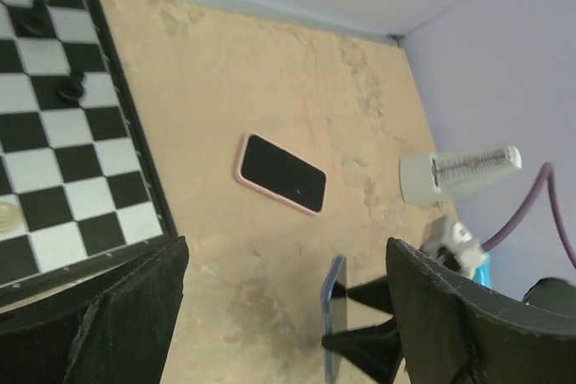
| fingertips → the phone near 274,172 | 36 centimetres |
